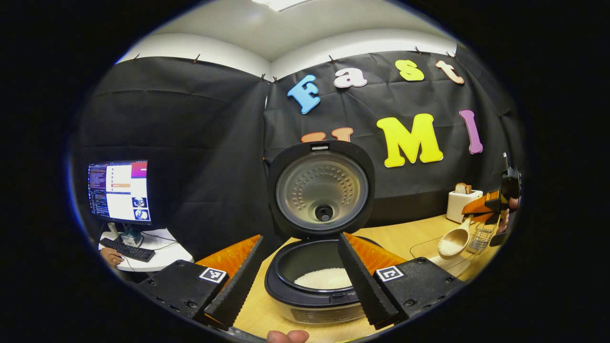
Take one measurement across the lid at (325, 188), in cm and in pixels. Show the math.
Physical span: about 22.0 cm
Edge pixels: (267, 191), (375, 186)
Span in pixels = sqrt((375 - 267)^2 + (191 - 186)^2) = 108 px
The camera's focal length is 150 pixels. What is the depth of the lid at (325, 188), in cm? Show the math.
Depth = focal length * physical span / span in pixels = 150 * 22.0 / 108 = 30.6 cm
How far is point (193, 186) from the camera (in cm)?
65.2
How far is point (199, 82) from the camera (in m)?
0.601
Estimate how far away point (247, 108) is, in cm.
91.6
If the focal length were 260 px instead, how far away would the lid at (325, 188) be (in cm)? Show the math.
Depth = focal length * physical span / span in pixels = 260 * 22.0 / 108 = 53.0 cm
